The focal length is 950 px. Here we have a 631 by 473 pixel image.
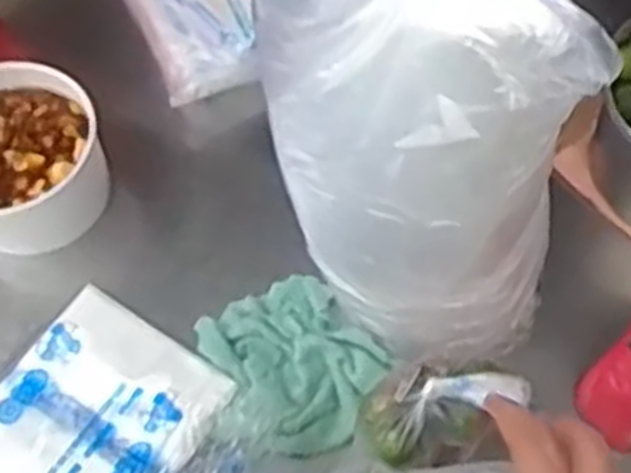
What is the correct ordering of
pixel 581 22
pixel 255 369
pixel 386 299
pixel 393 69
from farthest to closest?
1. pixel 255 369
2. pixel 386 299
3. pixel 393 69
4. pixel 581 22

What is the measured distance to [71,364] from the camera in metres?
0.68

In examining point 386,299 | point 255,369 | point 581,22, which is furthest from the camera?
point 255,369

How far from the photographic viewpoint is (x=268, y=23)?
1.646 ft

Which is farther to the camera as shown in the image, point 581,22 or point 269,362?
point 269,362

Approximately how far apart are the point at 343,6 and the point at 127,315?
0.31 metres

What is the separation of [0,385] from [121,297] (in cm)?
9.6

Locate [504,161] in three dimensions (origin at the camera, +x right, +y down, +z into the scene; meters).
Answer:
(0.096, -0.038, 0.476)

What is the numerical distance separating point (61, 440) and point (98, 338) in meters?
0.07

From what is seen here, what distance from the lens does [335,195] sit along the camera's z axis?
0.52m

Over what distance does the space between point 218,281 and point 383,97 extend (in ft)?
0.93

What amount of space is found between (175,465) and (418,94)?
1.024 ft

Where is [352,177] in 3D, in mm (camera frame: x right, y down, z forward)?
(20, -31, 505)

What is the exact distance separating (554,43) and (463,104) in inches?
2.23

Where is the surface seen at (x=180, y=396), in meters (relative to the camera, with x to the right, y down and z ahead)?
(-0.086, 0.104, 0.645)

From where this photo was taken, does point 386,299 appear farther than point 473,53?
Yes

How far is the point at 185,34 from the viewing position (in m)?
0.78

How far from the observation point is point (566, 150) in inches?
28.96

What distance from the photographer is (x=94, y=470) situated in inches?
25.10

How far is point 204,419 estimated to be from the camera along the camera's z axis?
0.64 meters

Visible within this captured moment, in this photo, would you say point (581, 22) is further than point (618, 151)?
No

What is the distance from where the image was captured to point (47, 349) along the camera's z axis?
68.4cm

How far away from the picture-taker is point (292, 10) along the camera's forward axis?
48.4cm
